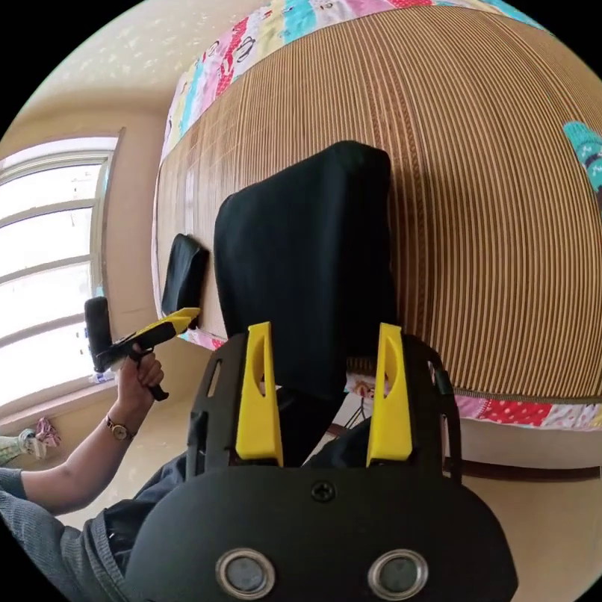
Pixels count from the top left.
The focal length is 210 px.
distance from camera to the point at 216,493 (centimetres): 3.7
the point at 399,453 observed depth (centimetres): 4.9
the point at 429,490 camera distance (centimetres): 3.2
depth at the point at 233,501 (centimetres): 3.6
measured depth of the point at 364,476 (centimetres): 4.0
